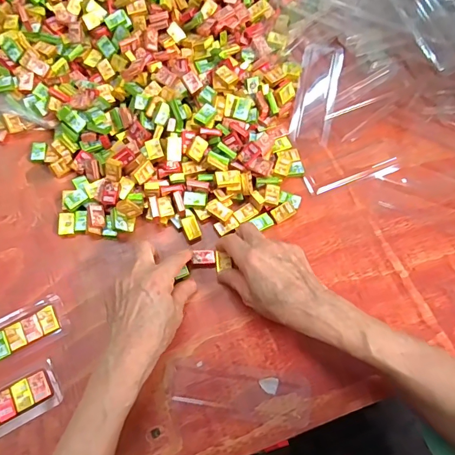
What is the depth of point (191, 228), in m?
0.43
